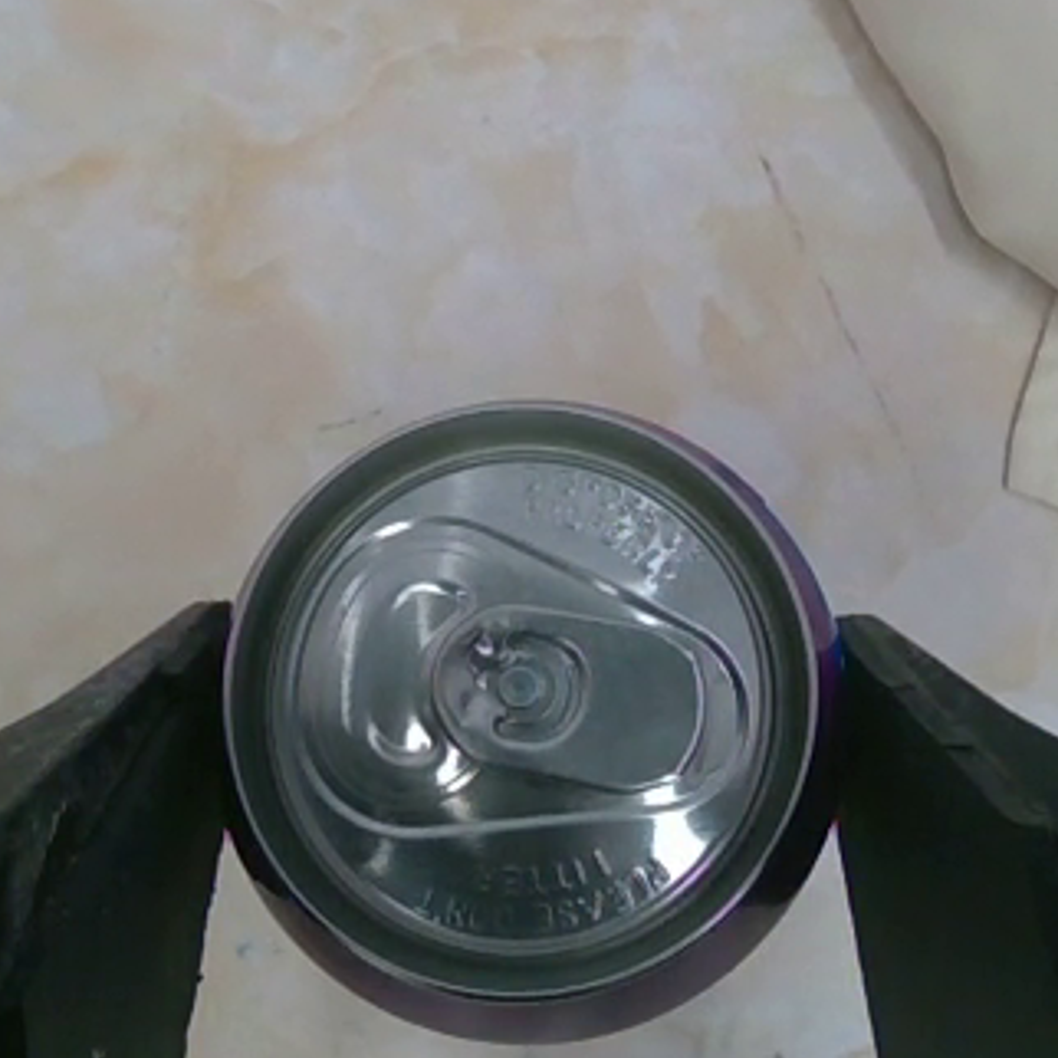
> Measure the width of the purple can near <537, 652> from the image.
5.5 cm
